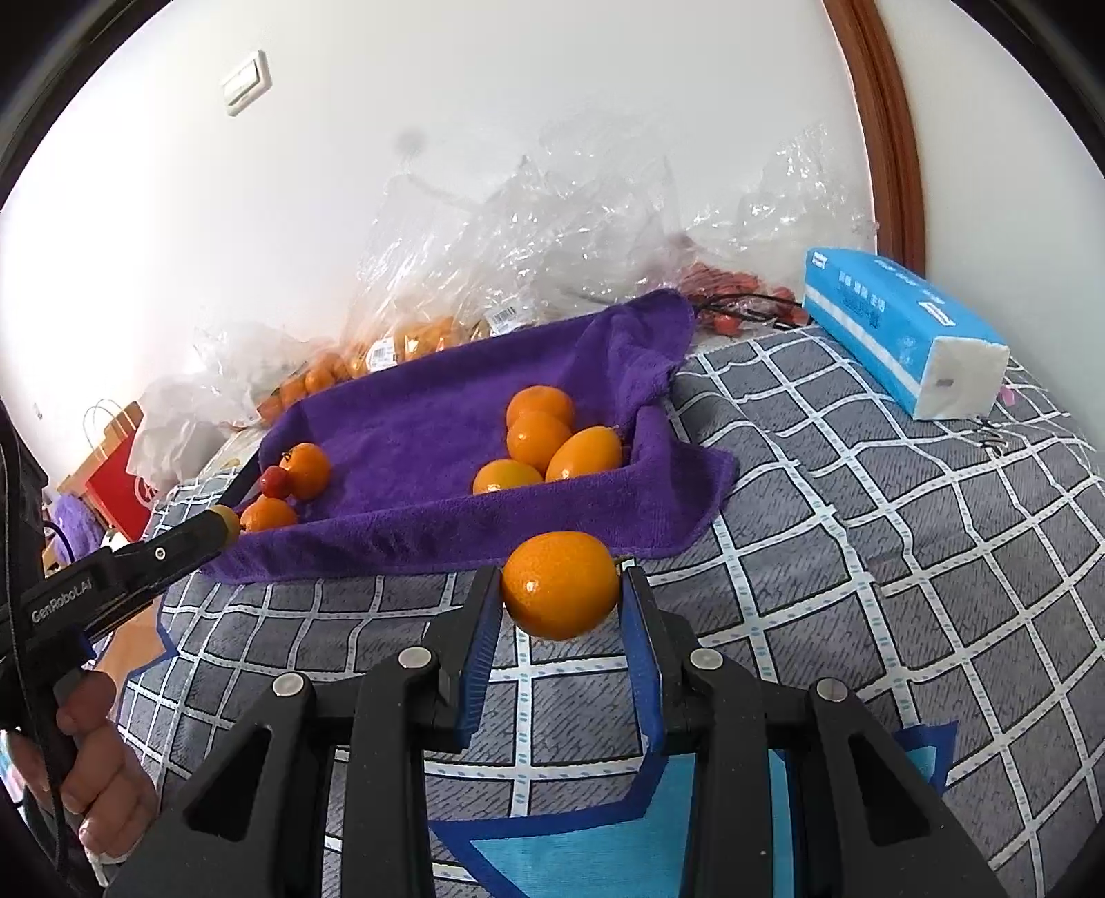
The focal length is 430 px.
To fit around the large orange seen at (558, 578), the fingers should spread 3.1 cm.
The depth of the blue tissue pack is 18.1 cm.
